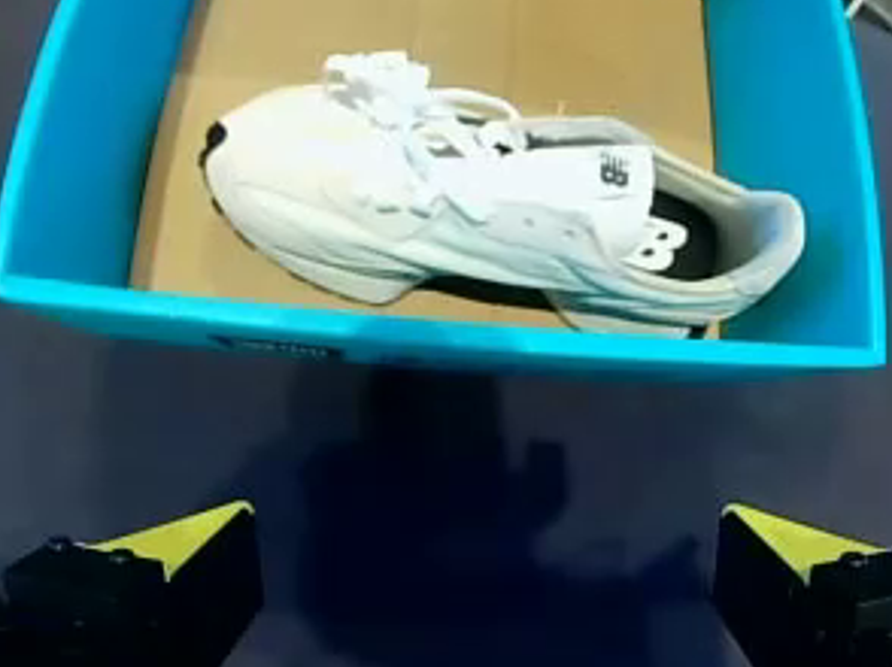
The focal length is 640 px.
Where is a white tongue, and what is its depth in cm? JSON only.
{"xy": [602, 183], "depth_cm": 25.8}
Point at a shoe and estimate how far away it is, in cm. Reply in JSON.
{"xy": [377, 183], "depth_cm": 27.1}
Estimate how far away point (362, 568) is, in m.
0.318
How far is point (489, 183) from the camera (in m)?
0.263
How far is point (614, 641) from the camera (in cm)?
34.1
